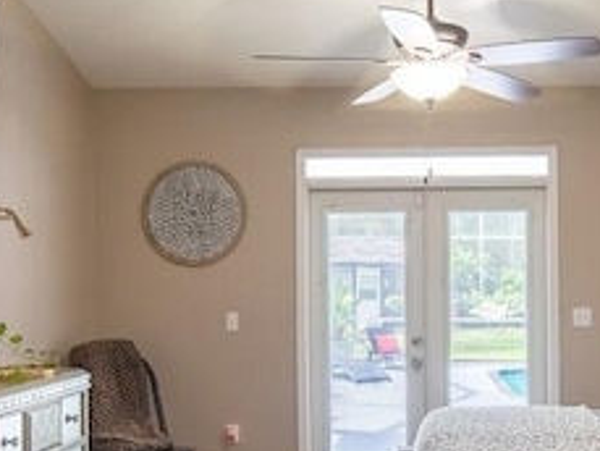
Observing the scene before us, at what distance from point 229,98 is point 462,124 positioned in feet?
4.73

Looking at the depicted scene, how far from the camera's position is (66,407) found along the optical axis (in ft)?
11.5

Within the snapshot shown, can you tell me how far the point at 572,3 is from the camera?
3866mm

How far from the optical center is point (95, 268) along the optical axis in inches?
195

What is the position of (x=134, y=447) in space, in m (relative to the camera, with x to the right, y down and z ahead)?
(-0.83, 1.15, 4.02)

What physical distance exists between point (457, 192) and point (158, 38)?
1.94 meters

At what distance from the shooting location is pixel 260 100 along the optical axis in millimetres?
4856

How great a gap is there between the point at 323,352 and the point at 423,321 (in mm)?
661

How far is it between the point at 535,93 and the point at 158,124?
2.57 metres

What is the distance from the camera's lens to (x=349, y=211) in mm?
4836

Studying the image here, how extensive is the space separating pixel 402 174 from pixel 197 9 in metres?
1.52

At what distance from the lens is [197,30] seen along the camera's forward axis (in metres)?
4.34

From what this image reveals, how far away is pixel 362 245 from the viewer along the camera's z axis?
4.82 meters

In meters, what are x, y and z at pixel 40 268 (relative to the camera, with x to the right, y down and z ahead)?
(-1.36, 0.25, 4.34)

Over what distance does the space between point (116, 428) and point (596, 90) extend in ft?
11.3

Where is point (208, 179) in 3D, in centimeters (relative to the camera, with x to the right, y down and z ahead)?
(-53, -27, 488)

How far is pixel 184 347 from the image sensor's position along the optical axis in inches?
191

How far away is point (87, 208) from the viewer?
4.92 meters
